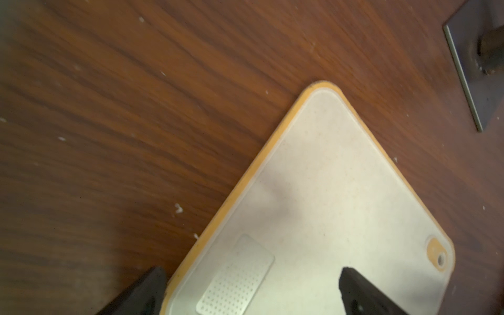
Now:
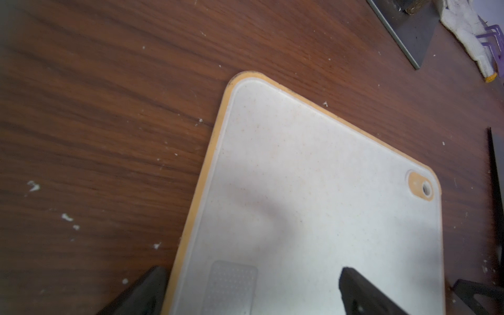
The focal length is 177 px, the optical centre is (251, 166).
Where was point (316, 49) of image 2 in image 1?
[399, 104]
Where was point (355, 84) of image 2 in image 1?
[423, 142]
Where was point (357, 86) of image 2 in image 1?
[424, 144]
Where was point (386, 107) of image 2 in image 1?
[444, 167]
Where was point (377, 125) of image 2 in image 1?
[433, 184]
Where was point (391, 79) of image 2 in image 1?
[454, 140]
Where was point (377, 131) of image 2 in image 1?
[431, 189]
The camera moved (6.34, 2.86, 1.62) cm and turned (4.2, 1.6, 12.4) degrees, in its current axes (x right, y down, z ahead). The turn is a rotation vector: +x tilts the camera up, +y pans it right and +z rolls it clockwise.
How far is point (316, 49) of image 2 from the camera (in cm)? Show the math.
Same point in image 1: (399, 104)
Lens distortion: small, but non-square pixels can throw off triangulation
Estimated depth ~ 16.3 cm
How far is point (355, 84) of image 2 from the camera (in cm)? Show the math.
Same point in image 1: (423, 142)
Lens distortion: small
Corrected for the turn = (423, 142) rotated by (-4.2, -1.6, -12.4) degrees = (404, 121)
Shift in x = 404 - 355 = 49 px
Pixels from centre = 404 - 251 = 153 px
Depth = (focal length * move right - pixels from centre * move ahead) / shift = (177 * 6.34 - 153 * 1.62) / 49 = (1122.18 - 247.86) / 49 = 874.32 / 49 = 17.8 cm
